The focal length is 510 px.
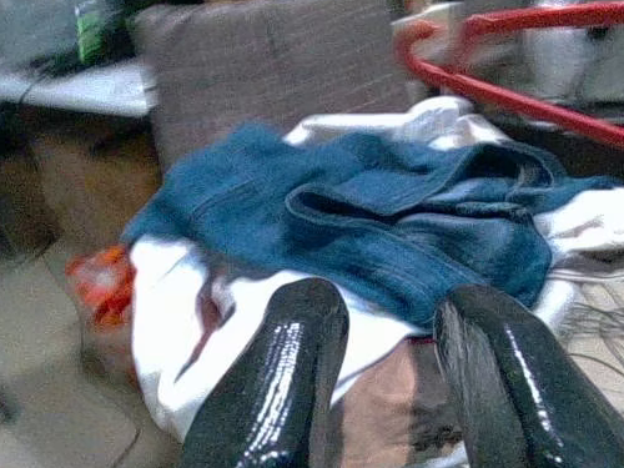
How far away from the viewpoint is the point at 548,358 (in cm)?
6.6

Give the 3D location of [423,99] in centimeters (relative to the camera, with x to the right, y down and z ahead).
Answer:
(16.2, -19.6, 73.7)

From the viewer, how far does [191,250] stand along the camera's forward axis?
1.293 ft

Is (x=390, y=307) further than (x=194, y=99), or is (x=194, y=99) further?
(x=194, y=99)

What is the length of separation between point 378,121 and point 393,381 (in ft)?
1.079

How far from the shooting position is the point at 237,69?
0.692 metres

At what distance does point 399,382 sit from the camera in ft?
0.941

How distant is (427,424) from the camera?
0.946 ft

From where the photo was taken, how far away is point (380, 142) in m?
0.516

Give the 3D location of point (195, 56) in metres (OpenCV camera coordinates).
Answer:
(-0.149, -0.228, 0.677)

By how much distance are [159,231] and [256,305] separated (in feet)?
0.445

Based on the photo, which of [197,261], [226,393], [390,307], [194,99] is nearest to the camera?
[226,393]

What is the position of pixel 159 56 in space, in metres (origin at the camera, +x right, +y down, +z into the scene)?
(-0.192, -0.223, 0.665)

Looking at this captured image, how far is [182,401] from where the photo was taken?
299mm

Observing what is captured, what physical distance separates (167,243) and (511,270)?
0.831ft

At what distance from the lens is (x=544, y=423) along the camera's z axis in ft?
0.190

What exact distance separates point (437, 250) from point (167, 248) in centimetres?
20.3

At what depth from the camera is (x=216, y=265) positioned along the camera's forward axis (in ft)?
1.245

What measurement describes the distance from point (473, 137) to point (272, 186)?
0.255 metres

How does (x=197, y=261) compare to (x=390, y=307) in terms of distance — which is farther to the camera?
(x=197, y=261)

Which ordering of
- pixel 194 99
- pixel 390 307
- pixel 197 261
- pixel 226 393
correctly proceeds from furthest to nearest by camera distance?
pixel 194 99, pixel 197 261, pixel 390 307, pixel 226 393

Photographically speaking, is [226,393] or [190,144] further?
[190,144]

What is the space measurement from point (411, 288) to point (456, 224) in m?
0.072
